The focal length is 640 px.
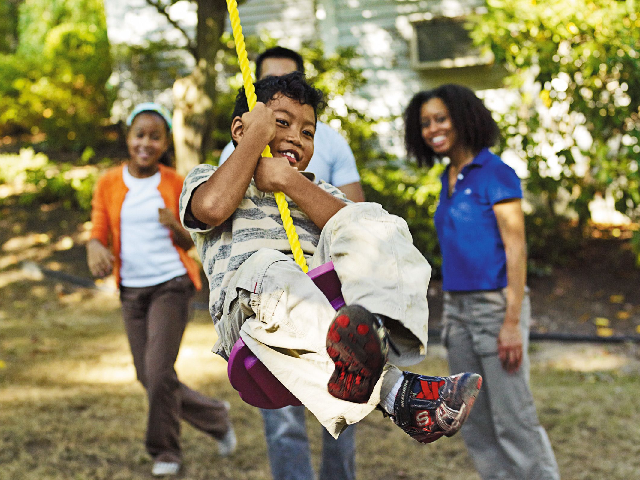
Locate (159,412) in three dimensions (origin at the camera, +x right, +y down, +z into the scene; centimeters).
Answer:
(-82, 88, 326)

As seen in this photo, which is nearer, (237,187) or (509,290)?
(237,187)

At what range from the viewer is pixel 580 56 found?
5599 millimetres

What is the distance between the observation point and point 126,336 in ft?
19.2

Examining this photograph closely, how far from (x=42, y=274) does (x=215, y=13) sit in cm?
370

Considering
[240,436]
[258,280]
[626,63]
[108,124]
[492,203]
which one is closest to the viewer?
[258,280]

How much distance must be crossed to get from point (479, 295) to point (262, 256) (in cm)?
132

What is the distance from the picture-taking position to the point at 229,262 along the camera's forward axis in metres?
1.90

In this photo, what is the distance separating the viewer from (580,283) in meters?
6.67

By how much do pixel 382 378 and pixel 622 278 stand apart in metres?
5.77

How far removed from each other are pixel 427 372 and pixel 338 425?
3.57 meters

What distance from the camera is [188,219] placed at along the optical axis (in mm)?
1930

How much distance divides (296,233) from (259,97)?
0.52 meters

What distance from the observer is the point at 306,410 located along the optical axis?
4.32 metres

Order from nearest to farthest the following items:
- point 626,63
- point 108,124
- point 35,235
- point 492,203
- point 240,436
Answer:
point 492,203
point 240,436
point 626,63
point 35,235
point 108,124

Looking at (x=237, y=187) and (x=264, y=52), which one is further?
(x=264, y=52)

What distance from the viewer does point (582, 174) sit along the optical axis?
7.14 m

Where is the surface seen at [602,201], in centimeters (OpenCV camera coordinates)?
(355, -48, 812)

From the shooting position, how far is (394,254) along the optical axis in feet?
5.69

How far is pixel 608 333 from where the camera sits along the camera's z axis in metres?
5.72

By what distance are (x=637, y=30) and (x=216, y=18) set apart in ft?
13.9

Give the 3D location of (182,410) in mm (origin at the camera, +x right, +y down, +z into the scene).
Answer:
(-747, 926, 3484)
